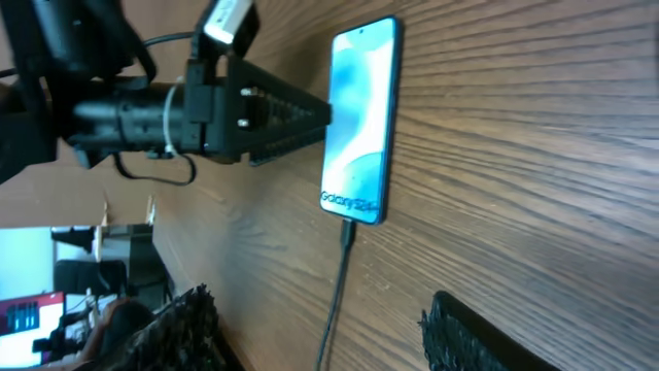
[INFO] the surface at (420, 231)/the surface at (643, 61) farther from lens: The surface at (420, 231)
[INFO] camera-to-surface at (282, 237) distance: 0.38 meters
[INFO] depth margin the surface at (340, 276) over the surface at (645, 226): 0.15 meters
